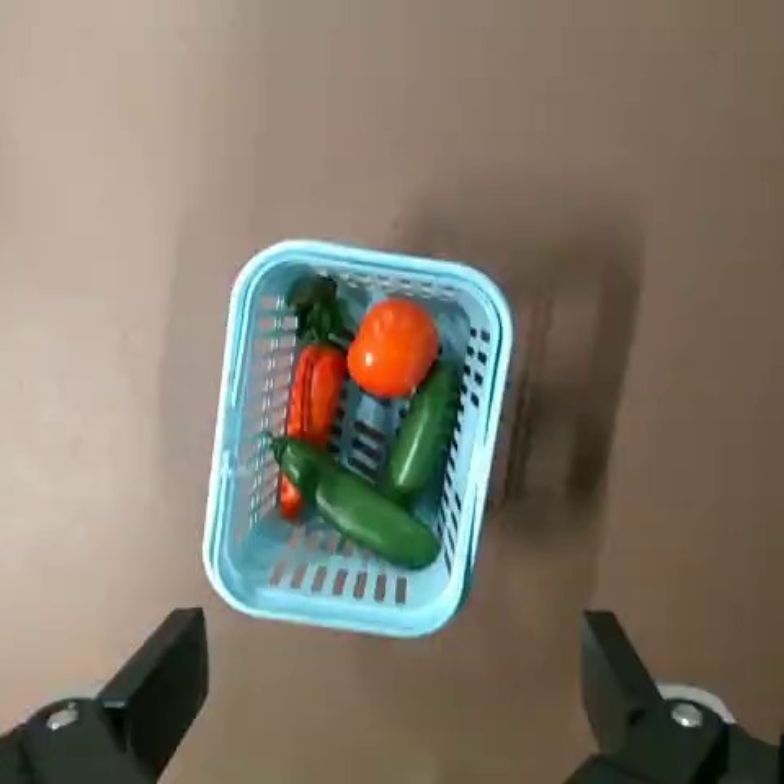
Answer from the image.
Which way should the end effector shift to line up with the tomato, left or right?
It's left for the tomato.
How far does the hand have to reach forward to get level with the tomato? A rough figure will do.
Roughly 373 mm.
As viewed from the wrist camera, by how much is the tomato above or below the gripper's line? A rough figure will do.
A correction of 51 mm up.
